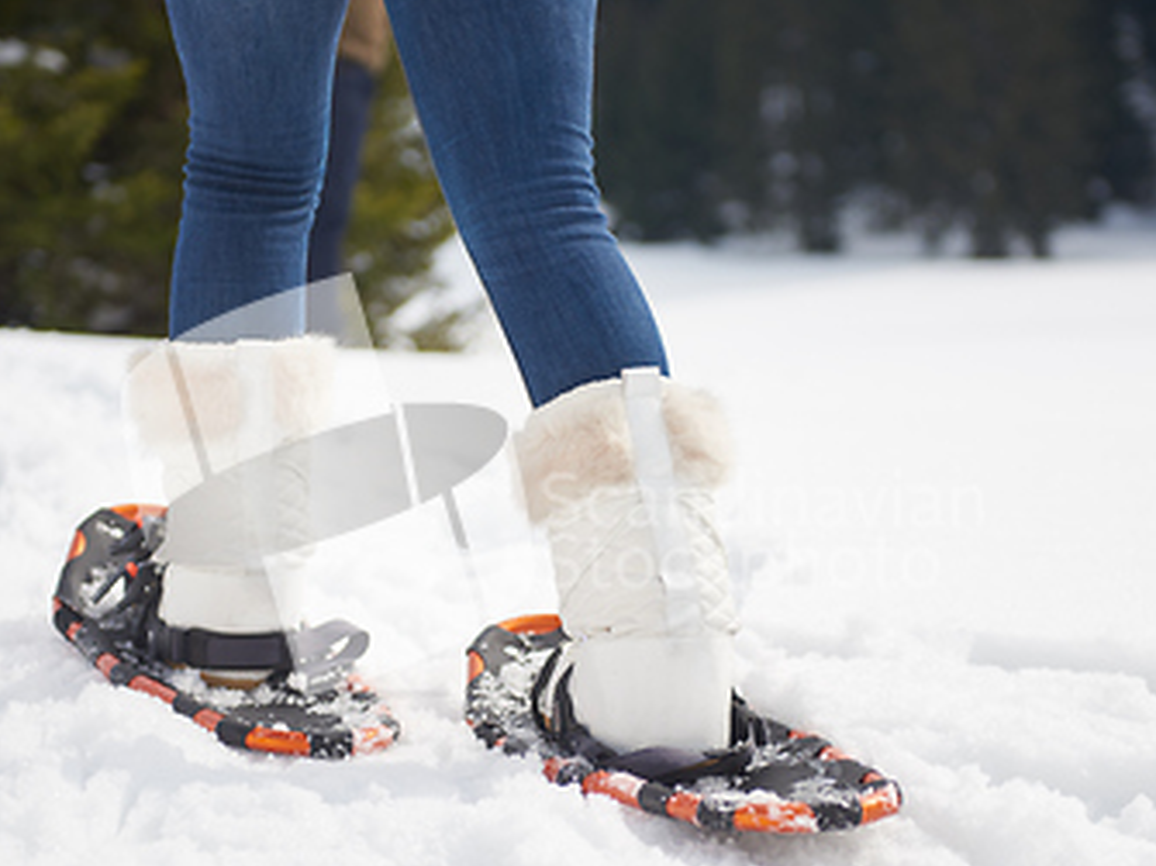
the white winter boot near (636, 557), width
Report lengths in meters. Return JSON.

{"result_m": 0.124}

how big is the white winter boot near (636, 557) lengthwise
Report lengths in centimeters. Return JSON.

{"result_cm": 28.0}

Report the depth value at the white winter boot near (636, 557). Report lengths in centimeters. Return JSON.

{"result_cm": 112.0}

